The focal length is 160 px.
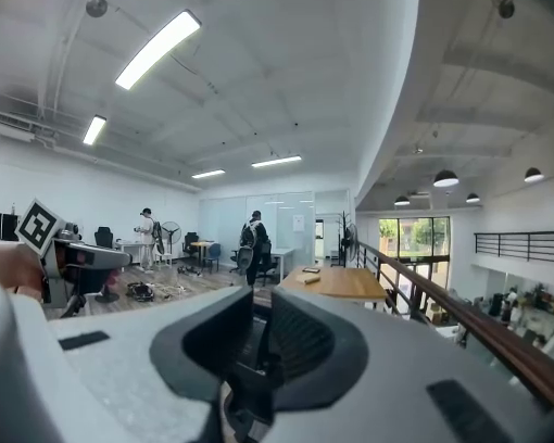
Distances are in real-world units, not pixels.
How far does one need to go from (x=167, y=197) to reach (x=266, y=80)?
4724 mm

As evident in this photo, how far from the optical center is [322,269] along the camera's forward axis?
2258 millimetres

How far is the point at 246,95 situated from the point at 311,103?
4.262 feet

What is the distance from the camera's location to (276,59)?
71.88 inches

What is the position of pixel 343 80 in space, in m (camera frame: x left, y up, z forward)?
(-1.190, 2.390, 2.143)

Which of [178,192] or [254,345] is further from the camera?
[178,192]

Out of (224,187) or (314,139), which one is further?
(224,187)

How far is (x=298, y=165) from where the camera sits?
15.537 ft

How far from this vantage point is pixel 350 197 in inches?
165.92

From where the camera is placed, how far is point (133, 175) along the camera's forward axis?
3775 millimetres

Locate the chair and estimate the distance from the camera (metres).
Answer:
(189,240), 5.362 metres

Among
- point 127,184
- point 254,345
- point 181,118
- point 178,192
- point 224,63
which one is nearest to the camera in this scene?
point 254,345

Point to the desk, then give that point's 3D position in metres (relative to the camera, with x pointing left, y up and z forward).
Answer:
[341, 282], at (-0.702, -0.672, 1.687)

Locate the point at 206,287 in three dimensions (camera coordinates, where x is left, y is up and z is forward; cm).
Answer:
(150.8, -145.5, 329.1)

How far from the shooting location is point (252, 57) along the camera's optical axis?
1769 millimetres

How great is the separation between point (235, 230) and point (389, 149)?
4670mm

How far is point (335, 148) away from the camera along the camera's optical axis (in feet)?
14.204

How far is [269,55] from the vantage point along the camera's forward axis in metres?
1.766

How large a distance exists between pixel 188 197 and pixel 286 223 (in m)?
3.846
